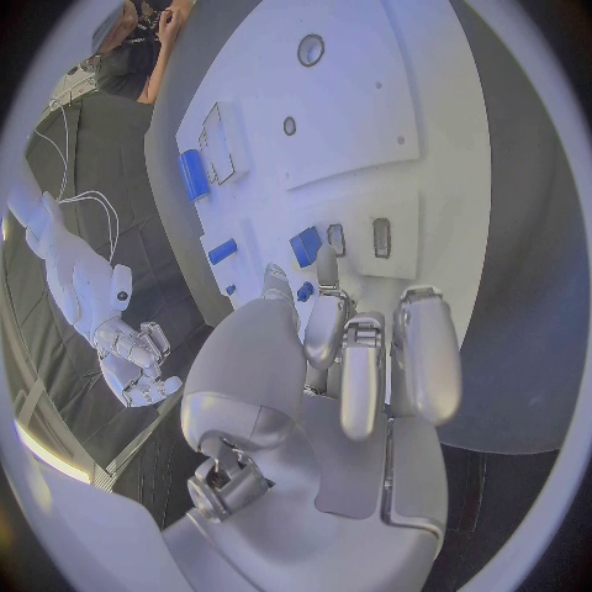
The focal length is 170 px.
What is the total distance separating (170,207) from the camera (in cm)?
36.1

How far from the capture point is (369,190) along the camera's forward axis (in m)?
0.104

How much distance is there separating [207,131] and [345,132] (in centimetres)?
16.4

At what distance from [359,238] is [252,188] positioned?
126 millimetres

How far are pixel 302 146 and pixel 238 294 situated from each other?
0.209 meters

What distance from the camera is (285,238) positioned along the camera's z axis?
0.563ft

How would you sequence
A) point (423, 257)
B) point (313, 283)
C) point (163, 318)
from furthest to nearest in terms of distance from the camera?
1. point (163, 318)
2. point (313, 283)
3. point (423, 257)

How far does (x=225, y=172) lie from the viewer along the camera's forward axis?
0.502 ft

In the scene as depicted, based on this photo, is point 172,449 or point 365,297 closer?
point 365,297

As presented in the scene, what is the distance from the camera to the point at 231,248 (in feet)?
0.671

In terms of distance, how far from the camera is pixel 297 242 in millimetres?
127

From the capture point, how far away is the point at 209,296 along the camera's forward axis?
0.451 metres

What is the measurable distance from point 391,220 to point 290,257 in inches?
4.27

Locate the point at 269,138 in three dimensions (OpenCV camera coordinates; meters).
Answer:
(-0.027, -0.118, 0.126)

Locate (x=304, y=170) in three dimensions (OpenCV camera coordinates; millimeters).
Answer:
(4, -82, 119)

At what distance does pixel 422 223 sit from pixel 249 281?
0.688 ft

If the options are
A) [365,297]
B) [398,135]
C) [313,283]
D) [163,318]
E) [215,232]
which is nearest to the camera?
[398,135]

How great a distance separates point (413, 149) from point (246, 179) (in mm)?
165

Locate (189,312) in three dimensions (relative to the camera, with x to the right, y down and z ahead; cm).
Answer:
(-81.5, 8.5, 108.8)

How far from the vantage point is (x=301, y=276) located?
188 millimetres

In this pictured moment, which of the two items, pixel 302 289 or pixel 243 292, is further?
pixel 243 292

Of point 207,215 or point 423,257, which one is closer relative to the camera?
point 423,257

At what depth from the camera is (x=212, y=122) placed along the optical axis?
0.434 feet
